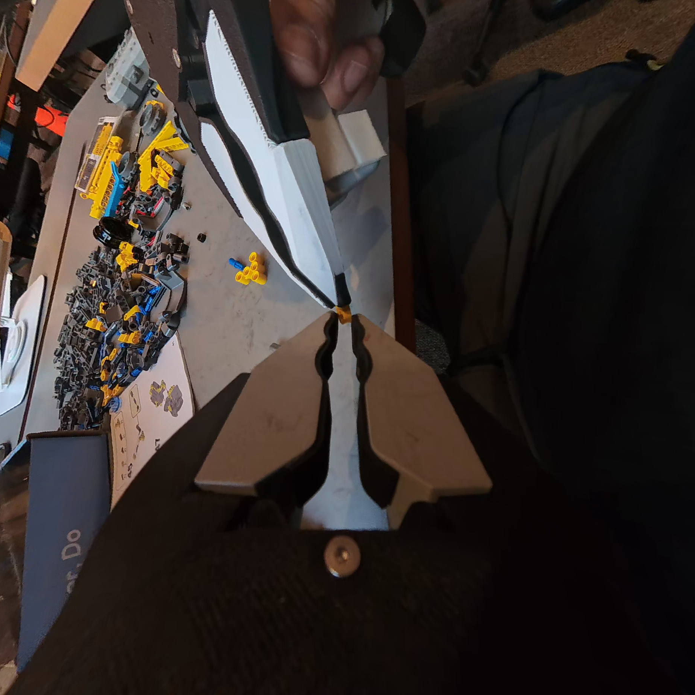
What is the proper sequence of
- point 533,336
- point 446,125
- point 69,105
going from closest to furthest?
1. point 533,336
2. point 446,125
3. point 69,105

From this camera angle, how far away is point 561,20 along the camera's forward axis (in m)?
0.776

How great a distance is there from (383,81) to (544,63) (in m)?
0.961

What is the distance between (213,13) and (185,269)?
21.8cm

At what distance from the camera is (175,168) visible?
12.16 inches

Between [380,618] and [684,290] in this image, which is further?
[684,290]

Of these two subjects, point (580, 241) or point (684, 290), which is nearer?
point (684, 290)

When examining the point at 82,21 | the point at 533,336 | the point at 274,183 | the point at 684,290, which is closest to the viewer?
the point at 684,290

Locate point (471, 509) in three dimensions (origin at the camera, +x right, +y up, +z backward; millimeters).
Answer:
(25, -32, -61)

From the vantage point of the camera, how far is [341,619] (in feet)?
0.143

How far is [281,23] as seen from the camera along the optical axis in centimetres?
9.9

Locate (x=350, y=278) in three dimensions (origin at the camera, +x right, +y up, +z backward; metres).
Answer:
(0.001, 0.040, -0.177)

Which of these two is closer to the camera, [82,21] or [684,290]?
[684,290]

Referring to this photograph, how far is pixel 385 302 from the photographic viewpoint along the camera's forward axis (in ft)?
0.531

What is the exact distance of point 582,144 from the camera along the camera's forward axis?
0.639 feet

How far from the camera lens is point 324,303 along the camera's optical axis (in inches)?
5.76

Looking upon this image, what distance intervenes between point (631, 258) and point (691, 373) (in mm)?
39

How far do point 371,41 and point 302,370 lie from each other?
15.6 cm

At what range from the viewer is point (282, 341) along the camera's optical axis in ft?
0.646

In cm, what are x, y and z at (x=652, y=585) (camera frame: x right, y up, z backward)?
(9.9, -7.8, -10.0)

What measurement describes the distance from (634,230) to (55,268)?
0.710m

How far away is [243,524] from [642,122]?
0.555 feet

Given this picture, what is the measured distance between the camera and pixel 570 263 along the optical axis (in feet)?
0.401
